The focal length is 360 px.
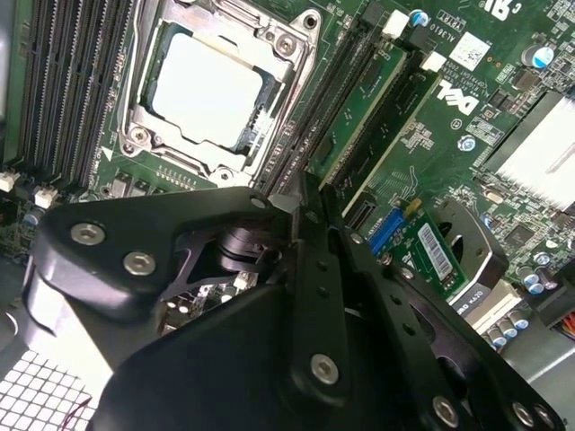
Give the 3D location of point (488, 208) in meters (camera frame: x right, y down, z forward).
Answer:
(0.108, -0.002, 0.190)

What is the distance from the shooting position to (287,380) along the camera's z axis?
0.205 feet

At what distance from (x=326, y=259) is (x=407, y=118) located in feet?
0.234

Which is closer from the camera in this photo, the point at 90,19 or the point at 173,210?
the point at 173,210

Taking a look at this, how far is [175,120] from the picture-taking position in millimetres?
169

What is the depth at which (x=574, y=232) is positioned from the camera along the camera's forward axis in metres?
0.193

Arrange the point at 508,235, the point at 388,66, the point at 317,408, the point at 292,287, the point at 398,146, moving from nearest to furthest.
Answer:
the point at 317,408 < the point at 292,287 < the point at 388,66 < the point at 398,146 < the point at 508,235

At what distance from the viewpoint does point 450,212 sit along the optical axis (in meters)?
0.156

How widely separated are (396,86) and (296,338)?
0.128 metres

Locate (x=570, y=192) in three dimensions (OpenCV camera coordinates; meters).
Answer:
(0.135, -0.010, 0.168)

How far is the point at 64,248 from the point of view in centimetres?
6.8

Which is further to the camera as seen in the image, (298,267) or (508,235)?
(508,235)

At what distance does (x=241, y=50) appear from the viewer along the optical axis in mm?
152

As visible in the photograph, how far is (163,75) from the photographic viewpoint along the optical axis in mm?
159

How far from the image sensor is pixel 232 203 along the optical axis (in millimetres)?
112

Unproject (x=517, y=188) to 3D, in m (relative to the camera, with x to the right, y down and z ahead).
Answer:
(0.119, -0.013, 0.182)

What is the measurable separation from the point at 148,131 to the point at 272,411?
0.151 m

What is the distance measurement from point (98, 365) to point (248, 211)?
0.194 ft

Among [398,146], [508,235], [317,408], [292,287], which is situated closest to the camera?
[317,408]

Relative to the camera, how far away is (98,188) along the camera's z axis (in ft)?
0.649

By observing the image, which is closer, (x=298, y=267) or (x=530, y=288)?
(x=298, y=267)

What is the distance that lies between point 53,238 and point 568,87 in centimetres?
20.2

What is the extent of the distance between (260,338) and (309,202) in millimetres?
74
